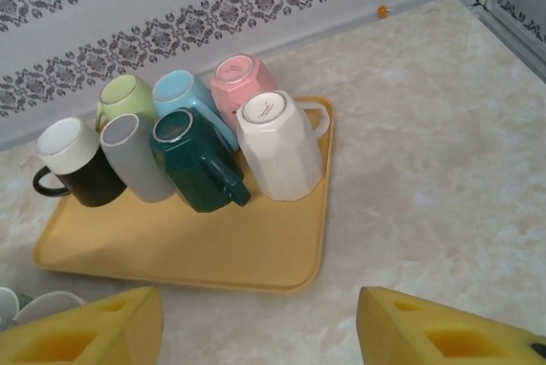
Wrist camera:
To line the faceted white mug at (x=276, y=145) up horizontally with the pale green mug at (x=126, y=101) in the image, which way should it slide, right or left?
Left.
Suppose a light puff of air blows the light blue mug at (x=179, y=91) slightly toward the camera's right. Do the light blue mug at (x=179, y=91) and the faceted white mug at (x=276, y=145) end up closer together or further apart?
Closer together.
Would you need to add to the pale green mug at (x=126, y=101)'s x-coordinate to reach the centre's x?
Yes.
Was the camera aimed too far right to have the grey mug at (x=133, y=159) centred?
Yes.
